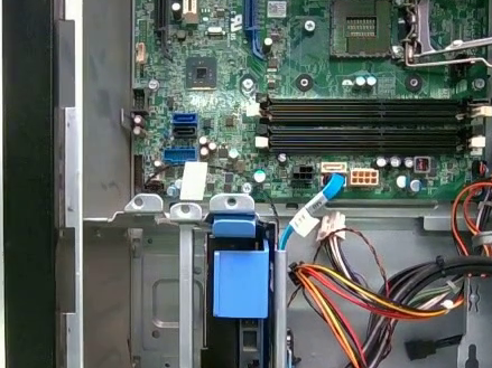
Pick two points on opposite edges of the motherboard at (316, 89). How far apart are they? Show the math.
Actual span ≈ 24.2 cm
Opposite edges: (133, 89), (486, 89)
Apparent span = 486 − 133 = 353 px
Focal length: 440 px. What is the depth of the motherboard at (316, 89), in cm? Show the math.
Depth = focal length × actual span ÷ apparent span = 440 × 24.2 ÷ 353 = 30.2 cm
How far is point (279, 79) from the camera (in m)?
0.307
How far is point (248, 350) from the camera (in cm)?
17.8
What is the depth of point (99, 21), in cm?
25.4
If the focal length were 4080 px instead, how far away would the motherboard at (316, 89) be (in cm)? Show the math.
Depth = focal length × actual span ÷ apparent span = 4080 × 24.2 ÷ 353 = 279.7 cm
